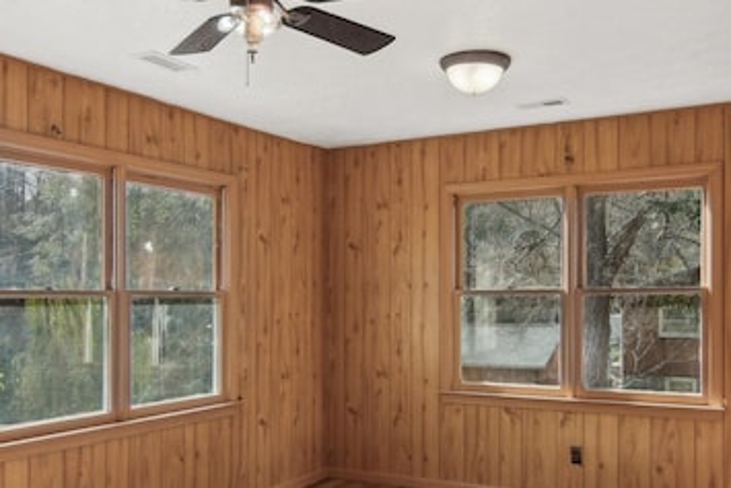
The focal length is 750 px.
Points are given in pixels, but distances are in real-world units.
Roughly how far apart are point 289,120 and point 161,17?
6.18ft

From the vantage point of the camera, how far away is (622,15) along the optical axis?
3193 millimetres

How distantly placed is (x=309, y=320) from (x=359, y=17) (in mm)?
3116

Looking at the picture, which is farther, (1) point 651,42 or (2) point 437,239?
(2) point 437,239

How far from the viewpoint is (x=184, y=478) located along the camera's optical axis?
4.65 metres

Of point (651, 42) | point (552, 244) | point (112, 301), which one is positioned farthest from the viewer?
point (552, 244)

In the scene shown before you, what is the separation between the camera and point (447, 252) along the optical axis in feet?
18.3

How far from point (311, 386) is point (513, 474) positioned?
1.71 m

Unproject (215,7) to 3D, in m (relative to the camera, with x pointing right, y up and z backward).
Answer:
(-0.62, 0.99, -3.19)

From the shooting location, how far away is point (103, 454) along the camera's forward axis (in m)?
4.17

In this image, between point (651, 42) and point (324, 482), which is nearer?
point (651, 42)

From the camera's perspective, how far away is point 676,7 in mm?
3089

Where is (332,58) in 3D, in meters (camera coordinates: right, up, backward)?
(-0.16, 0.93, -3.82)

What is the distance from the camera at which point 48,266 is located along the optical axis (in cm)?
401

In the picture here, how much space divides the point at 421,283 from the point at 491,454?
1365 mm

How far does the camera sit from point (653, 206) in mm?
4862

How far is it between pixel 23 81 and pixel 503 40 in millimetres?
2413

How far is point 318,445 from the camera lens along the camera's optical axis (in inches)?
233

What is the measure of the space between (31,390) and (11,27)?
1776mm

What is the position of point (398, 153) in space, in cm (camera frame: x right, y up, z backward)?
(26, 70, -582)

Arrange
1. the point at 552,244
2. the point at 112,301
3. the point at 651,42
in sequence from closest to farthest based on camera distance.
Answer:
the point at 651,42, the point at 112,301, the point at 552,244

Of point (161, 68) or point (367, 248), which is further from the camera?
point (367, 248)

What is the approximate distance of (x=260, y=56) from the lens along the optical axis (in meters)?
3.80
